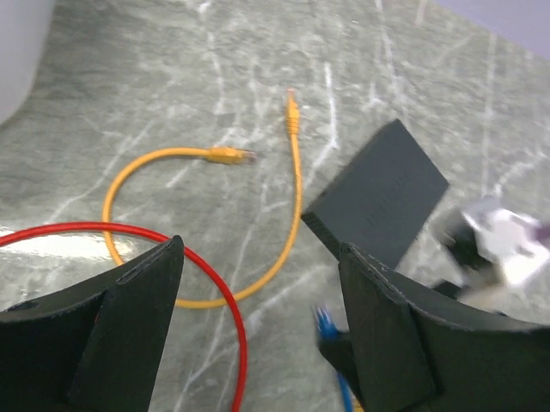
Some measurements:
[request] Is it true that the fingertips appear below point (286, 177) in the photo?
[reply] Yes.
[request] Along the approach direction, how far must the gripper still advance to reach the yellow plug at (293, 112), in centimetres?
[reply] Roughly 18.9 centimetres.
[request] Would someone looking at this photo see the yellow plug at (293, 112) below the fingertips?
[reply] No.
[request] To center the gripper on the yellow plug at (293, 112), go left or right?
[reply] Should be right.
